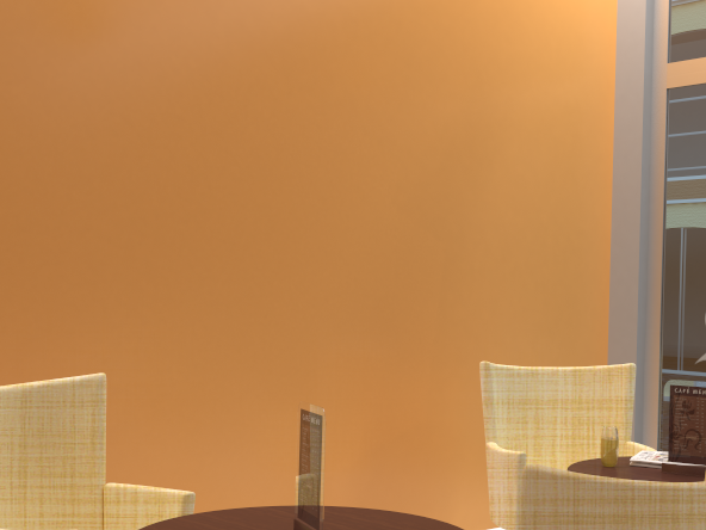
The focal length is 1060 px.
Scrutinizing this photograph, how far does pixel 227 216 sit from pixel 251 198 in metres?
0.14

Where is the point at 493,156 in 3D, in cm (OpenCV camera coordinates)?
(72, -55, 541)

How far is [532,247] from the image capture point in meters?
5.61

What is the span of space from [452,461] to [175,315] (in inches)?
67.9

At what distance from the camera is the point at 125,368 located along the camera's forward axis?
4.11 m

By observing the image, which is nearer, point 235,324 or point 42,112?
point 42,112

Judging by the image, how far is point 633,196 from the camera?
19.5ft

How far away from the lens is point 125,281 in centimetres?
411

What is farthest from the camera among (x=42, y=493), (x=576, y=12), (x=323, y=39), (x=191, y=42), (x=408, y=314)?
(x=576, y=12)

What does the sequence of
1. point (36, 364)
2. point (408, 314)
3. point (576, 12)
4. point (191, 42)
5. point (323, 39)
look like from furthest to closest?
1. point (576, 12)
2. point (408, 314)
3. point (323, 39)
4. point (191, 42)
5. point (36, 364)

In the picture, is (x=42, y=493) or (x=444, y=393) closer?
(x=42, y=493)

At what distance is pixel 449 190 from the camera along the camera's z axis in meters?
5.21

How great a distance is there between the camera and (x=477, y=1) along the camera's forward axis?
534 centimetres

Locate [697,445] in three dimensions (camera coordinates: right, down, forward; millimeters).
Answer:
(1226, 644, 3684)

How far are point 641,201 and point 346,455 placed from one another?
7.67 ft

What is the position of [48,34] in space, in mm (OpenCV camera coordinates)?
(-1095, -831, 3922)

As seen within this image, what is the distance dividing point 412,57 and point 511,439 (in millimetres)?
1856

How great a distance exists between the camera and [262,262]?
4.51 metres

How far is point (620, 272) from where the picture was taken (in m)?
5.98

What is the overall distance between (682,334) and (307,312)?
2305mm

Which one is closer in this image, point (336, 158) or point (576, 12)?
point (336, 158)

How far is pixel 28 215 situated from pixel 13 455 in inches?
39.2

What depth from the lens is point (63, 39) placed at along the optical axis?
396 cm
